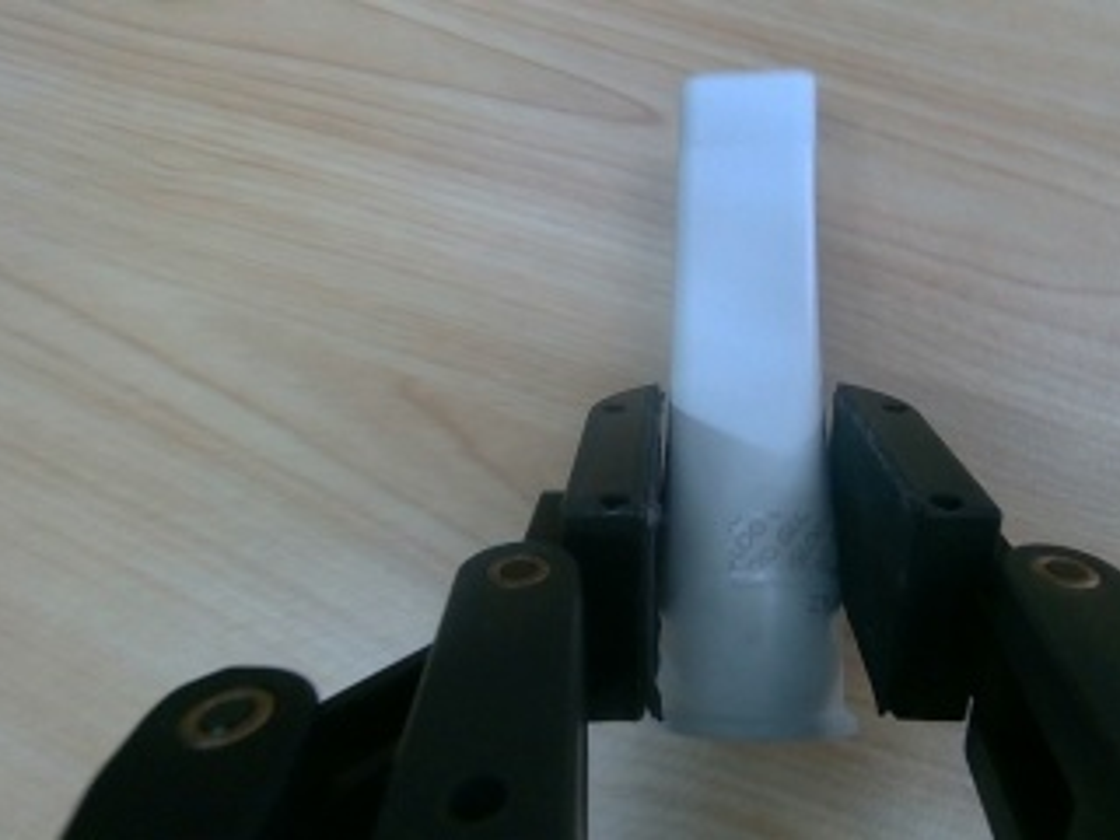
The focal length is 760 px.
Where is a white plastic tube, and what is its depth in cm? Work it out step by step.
Pixel: (747, 316)
Edge pixels: (718, 74), (758, 735)
Size in pixels = √((758 - 718)² + (735 - 74)²) = 662 px
Real size ≈ 8.5 cm
Depth = focal length × real size / size in pixels = 760 × 8.5 / 662 = 9.8 cm
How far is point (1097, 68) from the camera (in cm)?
12.2
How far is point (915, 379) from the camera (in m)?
0.119
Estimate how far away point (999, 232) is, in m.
0.121
